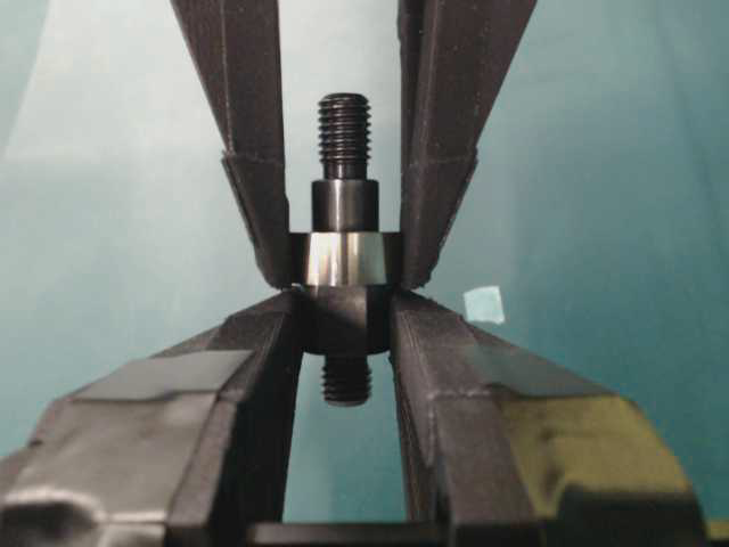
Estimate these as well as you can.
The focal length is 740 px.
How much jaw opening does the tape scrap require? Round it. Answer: 1 centimetre.
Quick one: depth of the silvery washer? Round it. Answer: 15 centimetres.
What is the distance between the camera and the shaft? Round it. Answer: 15 centimetres.
